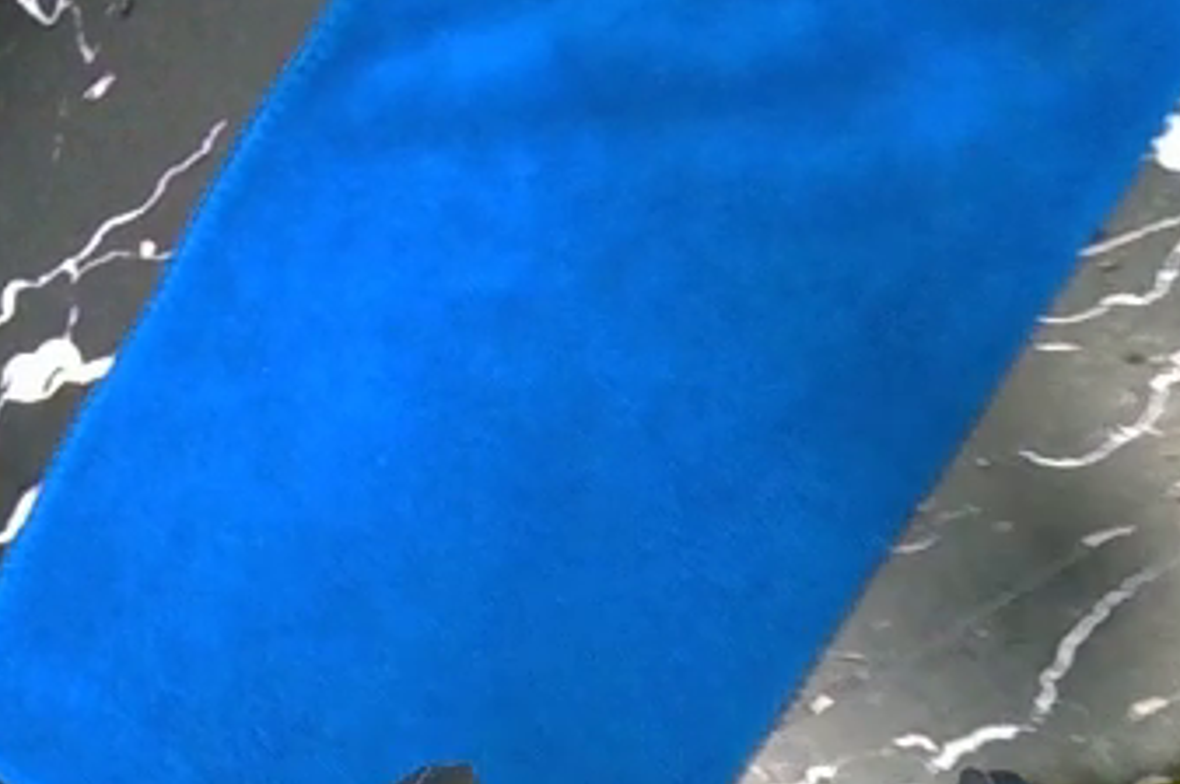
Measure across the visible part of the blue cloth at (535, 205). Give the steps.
Actual span ≈ 15.5 cm
Endpoints: (302, 52), (937, 469)
Span in pixels = √((937 − 302)² + (469 − 52)²) = 760 px
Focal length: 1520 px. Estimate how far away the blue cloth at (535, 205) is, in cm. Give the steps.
Depth = focal length × actual span ÷ span in pixels = 1520 × 15.5 ÷ 760 = 31.0 cm
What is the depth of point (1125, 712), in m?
0.291
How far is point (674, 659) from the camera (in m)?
0.299
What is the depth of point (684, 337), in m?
0.293
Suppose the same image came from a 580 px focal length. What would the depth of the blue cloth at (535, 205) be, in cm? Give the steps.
Depth = focal length × actual span ÷ span in pixels = 580 × 15.5 ÷ 760 = 11.8 cm
